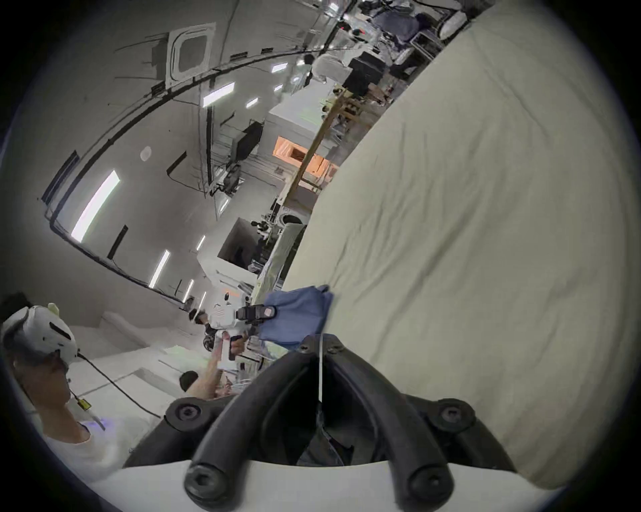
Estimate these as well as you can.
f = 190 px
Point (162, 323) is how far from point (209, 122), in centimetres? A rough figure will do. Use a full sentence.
The Euclidean distance from point (209, 122) to point (162, 323) measures 682 centimetres.
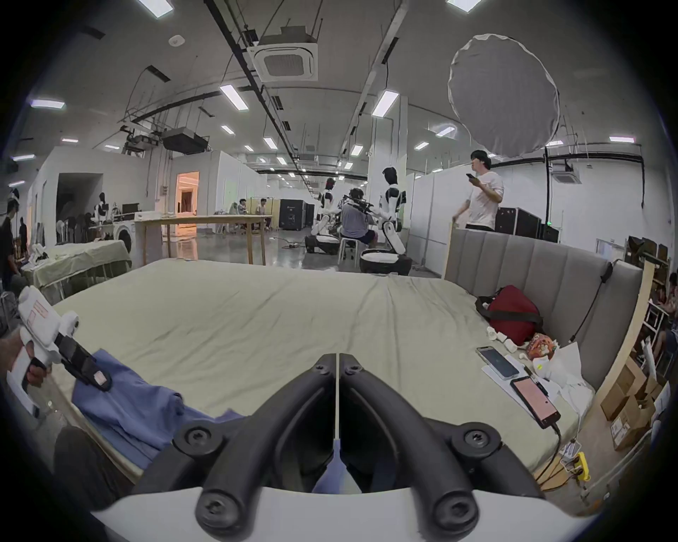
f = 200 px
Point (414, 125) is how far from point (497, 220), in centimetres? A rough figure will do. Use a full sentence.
The Euclidean distance from point (497, 220) to point (414, 125) measures 461 centimetres.
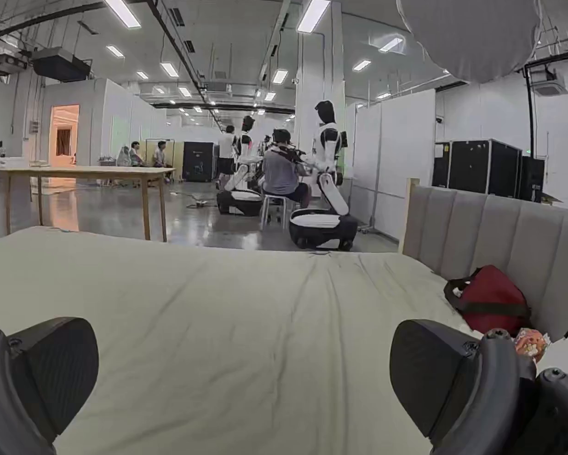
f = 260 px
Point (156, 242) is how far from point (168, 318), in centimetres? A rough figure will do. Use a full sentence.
The Euclidean distance from point (168, 318) to point (156, 242) measures 63 centimetres.
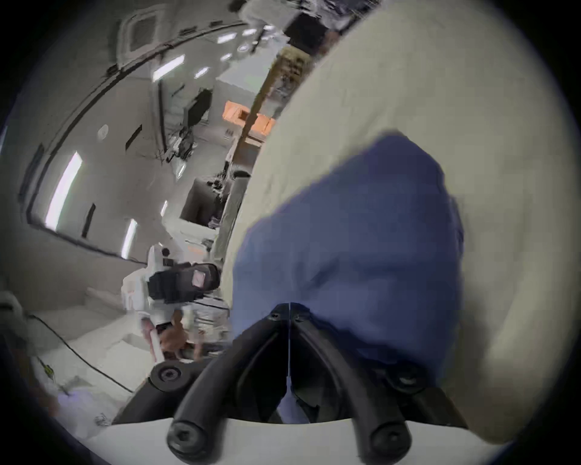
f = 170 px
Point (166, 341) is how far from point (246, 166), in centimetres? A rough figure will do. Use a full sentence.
The Euclidean distance from point (246, 166) to point (166, 341) measures 282 centimetres.
